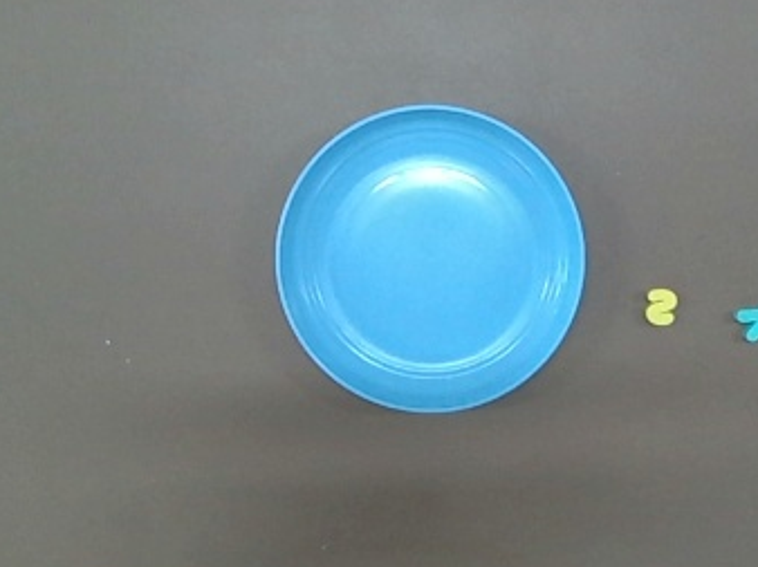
- In the real world, how wide is the blue plate near [429, 231] in centimeters? Digits only.
= 19.6
